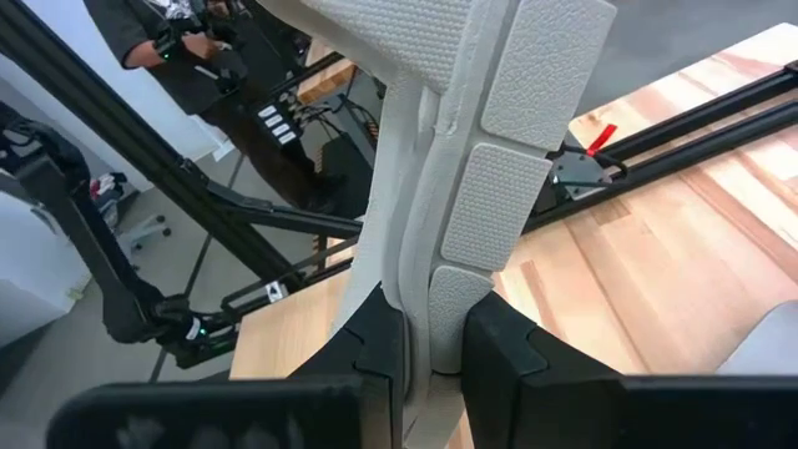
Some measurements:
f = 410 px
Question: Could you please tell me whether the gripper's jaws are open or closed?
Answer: The gripper is closed around a pale object.

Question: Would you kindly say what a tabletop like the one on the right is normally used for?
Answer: It is normally used as a flat surface to work on or put things on.

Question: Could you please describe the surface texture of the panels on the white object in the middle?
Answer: The panels are covered in a fine, bumpy texture.

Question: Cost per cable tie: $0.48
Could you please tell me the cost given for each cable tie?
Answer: $0.48 per cable tie

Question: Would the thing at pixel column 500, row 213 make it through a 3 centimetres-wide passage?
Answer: yes

